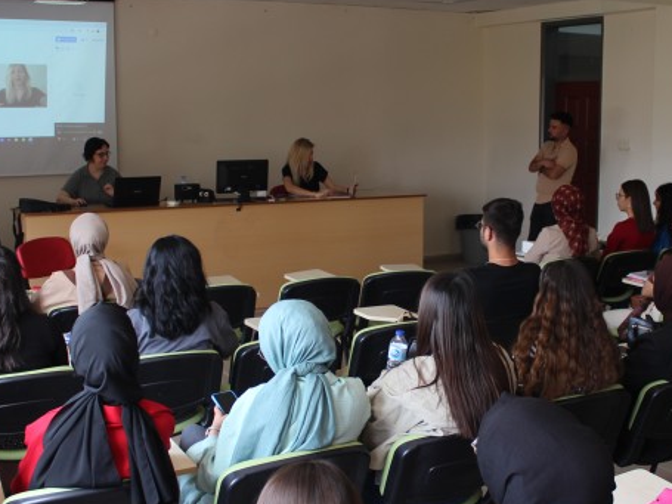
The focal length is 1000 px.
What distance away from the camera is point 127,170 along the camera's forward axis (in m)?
9.88

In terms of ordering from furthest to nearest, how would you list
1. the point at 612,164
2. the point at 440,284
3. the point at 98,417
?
the point at 612,164, the point at 440,284, the point at 98,417

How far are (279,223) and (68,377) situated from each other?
5137 millimetres

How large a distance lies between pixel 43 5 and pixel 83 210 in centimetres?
237

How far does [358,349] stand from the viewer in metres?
4.30

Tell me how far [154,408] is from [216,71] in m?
7.61

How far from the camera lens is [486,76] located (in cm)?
1177

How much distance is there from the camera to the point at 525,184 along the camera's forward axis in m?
11.3

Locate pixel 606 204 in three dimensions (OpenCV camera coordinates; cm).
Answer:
(283, -50, 1030)

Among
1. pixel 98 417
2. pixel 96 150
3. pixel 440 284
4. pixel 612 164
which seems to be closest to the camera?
pixel 98 417

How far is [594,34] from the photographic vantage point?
10.4 m

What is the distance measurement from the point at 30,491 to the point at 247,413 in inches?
24.1

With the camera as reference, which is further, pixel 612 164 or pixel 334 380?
pixel 612 164

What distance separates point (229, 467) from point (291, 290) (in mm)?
2727

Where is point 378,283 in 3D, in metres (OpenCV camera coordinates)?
(0.25, 0.18, 5.75)

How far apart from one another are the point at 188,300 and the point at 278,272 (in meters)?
4.51

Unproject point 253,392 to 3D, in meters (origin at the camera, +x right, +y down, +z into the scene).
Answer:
(-0.24, 0.41, 2.93)

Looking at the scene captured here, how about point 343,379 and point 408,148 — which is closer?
point 343,379

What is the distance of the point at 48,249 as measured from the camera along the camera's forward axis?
662 centimetres

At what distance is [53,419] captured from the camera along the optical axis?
9.17 feet

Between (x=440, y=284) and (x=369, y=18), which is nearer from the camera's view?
(x=440, y=284)

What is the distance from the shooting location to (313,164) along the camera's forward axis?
951 centimetres

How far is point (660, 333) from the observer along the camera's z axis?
13.1 feet
